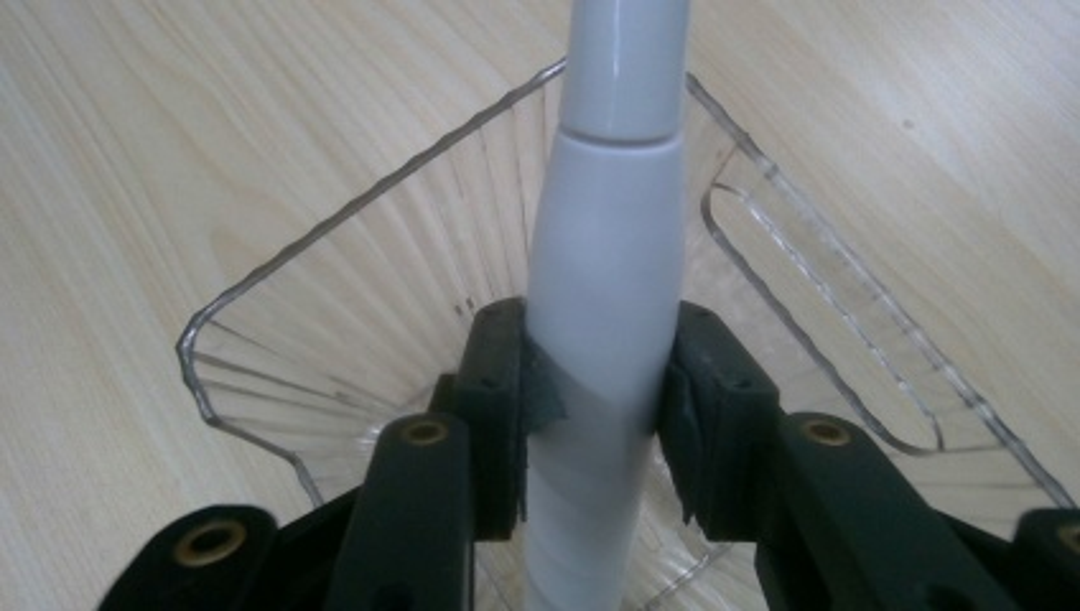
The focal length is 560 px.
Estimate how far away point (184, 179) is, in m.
0.208
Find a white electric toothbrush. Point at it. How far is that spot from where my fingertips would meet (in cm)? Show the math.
Where the fingertips would meet: at (582, 337), depth ≈ 11.2 cm
White electric toothbrush: at (604, 273), depth ≈ 8.0 cm
Ahead = object depth − fingertip depth = 8.0 − 11.2 = -3.2 cm
Right of the fingertips ≈ 0.1 cm
Down from the fingertips ≈ -1.1 cm
Distance = √(ahead² + right² + down²) = √((-3.2)² + 0.1² + (-1.1)²) = 3.4 cm
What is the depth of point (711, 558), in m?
0.175
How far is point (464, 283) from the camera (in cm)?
19.9
